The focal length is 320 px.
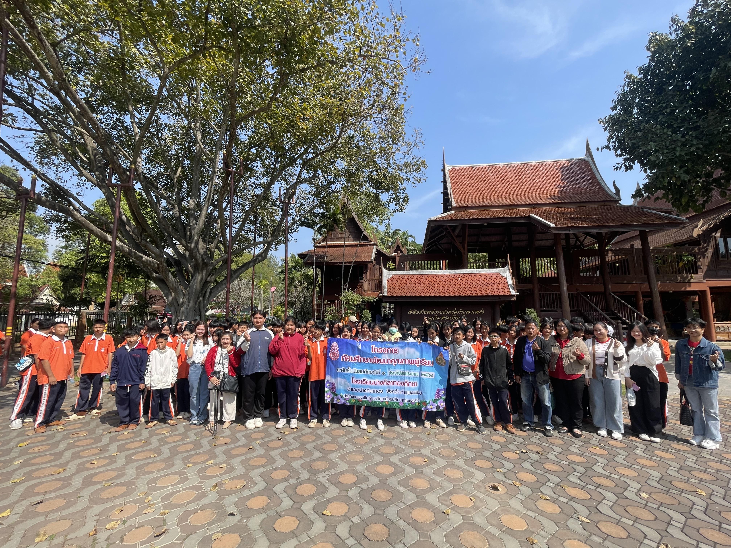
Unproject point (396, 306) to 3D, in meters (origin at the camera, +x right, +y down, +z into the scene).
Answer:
(1.10, 1.15, 11.37)

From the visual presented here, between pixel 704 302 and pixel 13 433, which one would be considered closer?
pixel 13 433

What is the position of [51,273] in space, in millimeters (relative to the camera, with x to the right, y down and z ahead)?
(-29735, -43, 30406)

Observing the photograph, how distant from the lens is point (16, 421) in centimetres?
523

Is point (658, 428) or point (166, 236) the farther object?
point (166, 236)

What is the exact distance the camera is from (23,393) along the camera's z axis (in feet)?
17.7

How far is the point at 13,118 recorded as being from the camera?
10625 mm

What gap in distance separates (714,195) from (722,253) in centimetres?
378

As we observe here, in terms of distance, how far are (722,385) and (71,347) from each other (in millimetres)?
14473

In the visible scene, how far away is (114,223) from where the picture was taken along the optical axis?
29.6ft

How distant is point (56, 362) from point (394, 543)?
6191mm

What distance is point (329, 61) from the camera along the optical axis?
865cm

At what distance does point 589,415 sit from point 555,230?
348 inches

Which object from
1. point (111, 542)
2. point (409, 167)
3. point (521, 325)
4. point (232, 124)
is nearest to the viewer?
point (111, 542)

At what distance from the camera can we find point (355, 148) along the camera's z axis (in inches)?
556

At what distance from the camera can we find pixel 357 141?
47.2ft

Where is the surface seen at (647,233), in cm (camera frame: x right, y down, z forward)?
(1242, -180, 1412)

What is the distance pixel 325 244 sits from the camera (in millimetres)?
22672

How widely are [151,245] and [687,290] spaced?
2371 centimetres

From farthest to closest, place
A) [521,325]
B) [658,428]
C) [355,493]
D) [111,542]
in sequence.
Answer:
[521,325] > [658,428] > [355,493] > [111,542]

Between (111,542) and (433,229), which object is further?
(433,229)

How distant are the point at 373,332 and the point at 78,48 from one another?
12830 mm

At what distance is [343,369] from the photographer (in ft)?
18.3
